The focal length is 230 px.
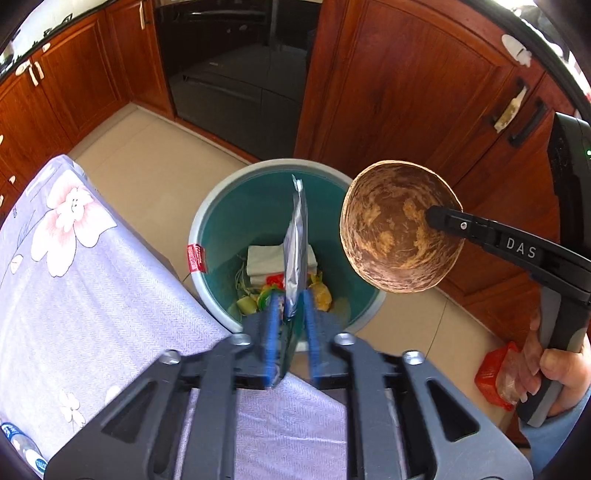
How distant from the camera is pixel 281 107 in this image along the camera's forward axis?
0.486m

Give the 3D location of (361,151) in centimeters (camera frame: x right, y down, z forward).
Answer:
(15.9, -19.5, 45.6)

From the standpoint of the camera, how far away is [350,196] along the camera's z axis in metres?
0.156

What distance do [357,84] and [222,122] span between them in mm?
496

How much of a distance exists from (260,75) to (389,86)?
30.3cm

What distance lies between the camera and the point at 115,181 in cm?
74.3

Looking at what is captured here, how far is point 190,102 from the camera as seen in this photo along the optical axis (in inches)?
26.29

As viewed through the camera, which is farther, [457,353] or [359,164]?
[457,353]

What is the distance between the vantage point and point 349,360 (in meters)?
0.067

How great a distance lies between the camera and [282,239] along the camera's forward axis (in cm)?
44.1

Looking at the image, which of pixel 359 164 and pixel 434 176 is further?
pixel 359 164

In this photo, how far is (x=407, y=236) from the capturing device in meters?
0.175

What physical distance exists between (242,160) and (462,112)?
2.386 ft

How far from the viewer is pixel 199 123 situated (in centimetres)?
74.9

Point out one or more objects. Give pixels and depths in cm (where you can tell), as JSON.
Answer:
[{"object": "teal trash bin", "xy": [222, 207], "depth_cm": 27.6}, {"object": "dark oven", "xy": [236, 67], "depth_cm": 44.1}, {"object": "red packet", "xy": [493, 373]}, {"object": "purple floral cloth", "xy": [74, 281]}, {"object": "plastic bottle", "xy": [22, 449]}]

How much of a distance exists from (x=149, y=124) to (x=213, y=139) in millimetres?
509

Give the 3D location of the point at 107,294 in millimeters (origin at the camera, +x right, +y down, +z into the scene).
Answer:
(-157, 47, 145)

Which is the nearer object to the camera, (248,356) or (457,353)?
(248,356)
